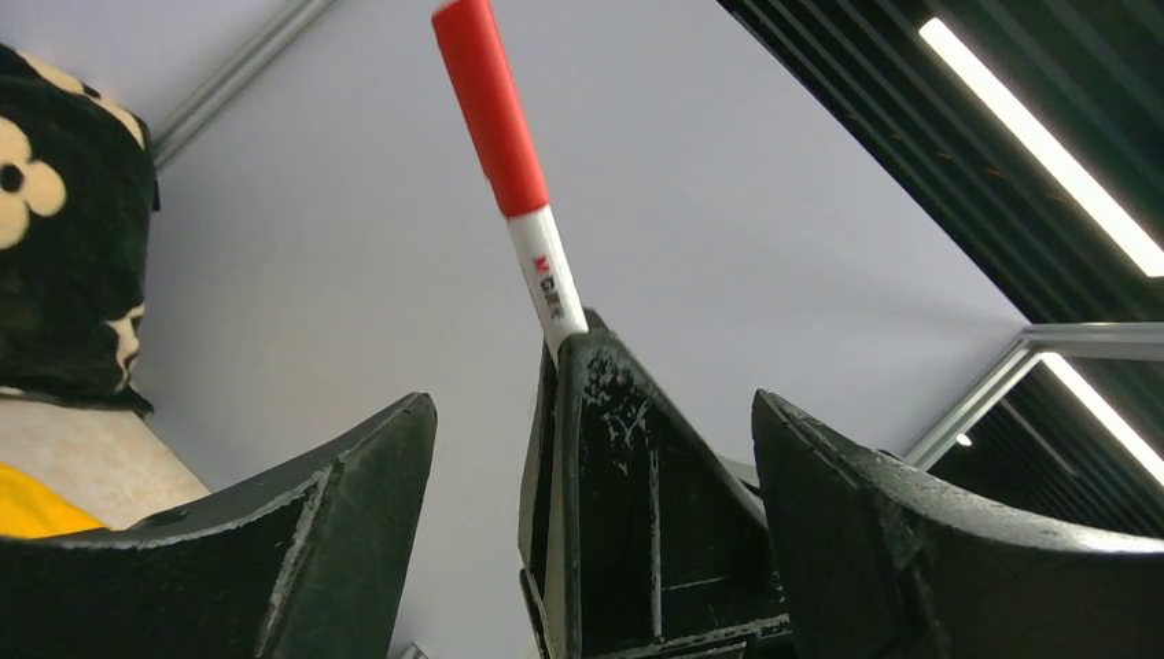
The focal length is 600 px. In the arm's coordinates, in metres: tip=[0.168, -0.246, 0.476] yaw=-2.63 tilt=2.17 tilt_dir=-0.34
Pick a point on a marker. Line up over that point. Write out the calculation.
Marker: pixel (474, 58)
Where the gripper would land: (561, 438)
Offset right in the picture ≈ -0.063 m
Offset up in the picture ≈ -0.041 m, after correcting for the viewing angle (in raw pixels, the point is above the landing spot)
Picture right, in the arm's axes = (cos(yaw), sin(yaw)) = (cos(-2.63), sin(-2.63)) = (-0.872, -0.490)
Picture up, in the arm's axes = (-sin(yaw), cos(yaw)) = (0.490, -0.872)
Move = offset right · picture right + offset up · picture up = -0.063 · (-0.872, -0.490) + (-0.041) · (0.490, -0.872) = (0.035, 0.067) m
New position = tip + move = (0.168, -0.246) + (0.035, 0.067) = (0.203, -0.179) m
Distance to move = √(0.035² + 0.067²) = 0.076 m
Already lined up (within 0.02 m)? 0.076 ≥ 0.02, so no
